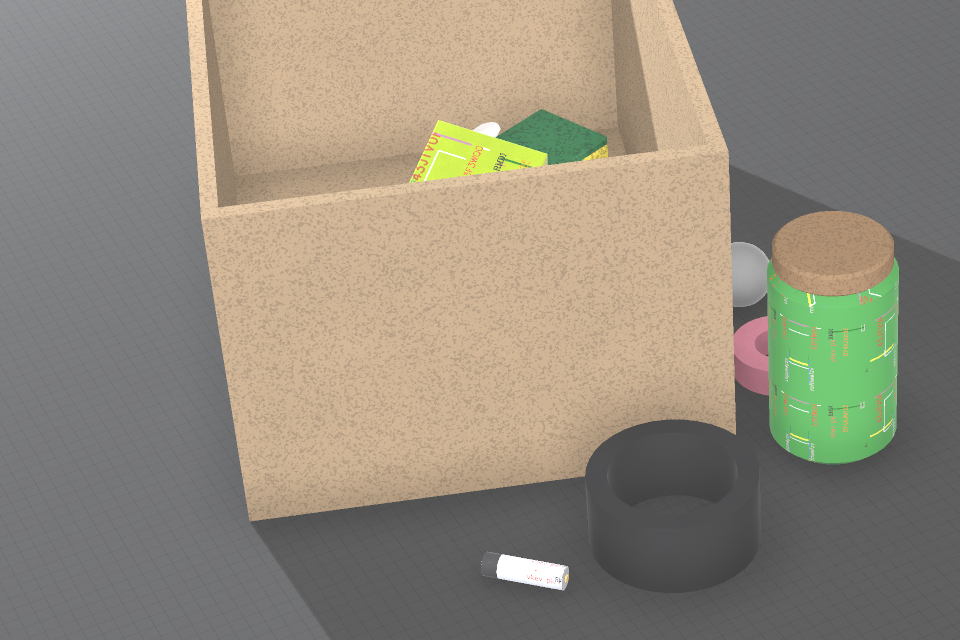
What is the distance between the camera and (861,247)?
160.8 centimetres

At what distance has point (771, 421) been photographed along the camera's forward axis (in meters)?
1.683

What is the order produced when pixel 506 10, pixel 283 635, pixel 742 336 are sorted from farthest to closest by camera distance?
pixel 506 10, pixel 742 336, pixel 283 635

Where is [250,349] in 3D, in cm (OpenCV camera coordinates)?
(-13.3, 1.7, 159.5)

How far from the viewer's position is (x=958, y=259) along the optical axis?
1.836 meters

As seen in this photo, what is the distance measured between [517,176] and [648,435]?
0.186 meters

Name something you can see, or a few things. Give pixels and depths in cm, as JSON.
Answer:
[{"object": "jar", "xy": [833, 337], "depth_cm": 160.7}]

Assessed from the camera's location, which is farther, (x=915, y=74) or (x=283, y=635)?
(x=915, y=74)

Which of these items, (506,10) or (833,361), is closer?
(833,361)

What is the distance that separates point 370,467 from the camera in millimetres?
1655

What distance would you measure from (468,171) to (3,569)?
0.369 metres

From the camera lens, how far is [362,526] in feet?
5.431

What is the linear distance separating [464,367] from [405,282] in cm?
7.2

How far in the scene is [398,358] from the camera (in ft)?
5.286

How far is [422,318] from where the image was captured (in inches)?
62.87

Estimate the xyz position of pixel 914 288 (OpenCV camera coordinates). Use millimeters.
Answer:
(287, -21, 1813)

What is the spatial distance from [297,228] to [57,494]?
0.272 m

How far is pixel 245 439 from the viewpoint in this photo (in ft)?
5.353
